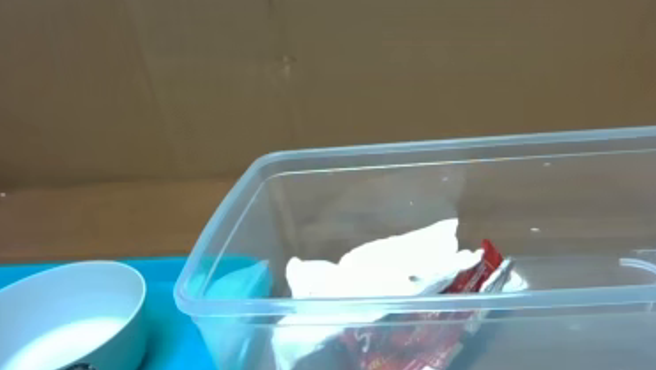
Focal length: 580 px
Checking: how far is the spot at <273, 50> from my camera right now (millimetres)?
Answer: 599
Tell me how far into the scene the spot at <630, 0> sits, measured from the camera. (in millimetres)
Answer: 515
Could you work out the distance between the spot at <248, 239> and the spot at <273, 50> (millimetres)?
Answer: 277
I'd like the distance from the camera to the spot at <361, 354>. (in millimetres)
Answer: 288
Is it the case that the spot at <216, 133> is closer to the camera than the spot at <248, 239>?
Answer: No
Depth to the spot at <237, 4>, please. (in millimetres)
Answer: 583
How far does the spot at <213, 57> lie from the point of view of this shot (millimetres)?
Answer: 614
